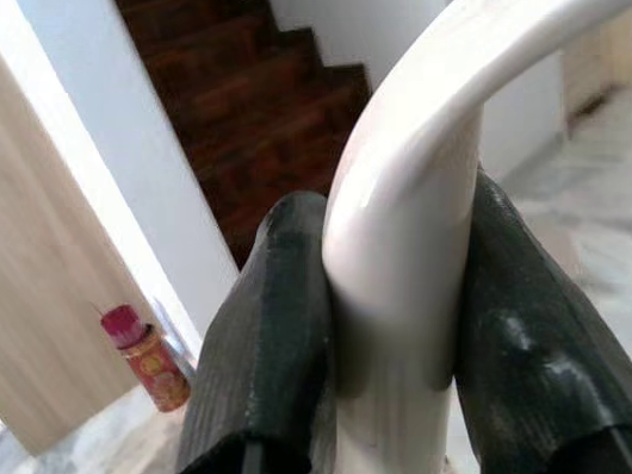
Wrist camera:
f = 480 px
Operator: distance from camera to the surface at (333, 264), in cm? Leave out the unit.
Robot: 6.6
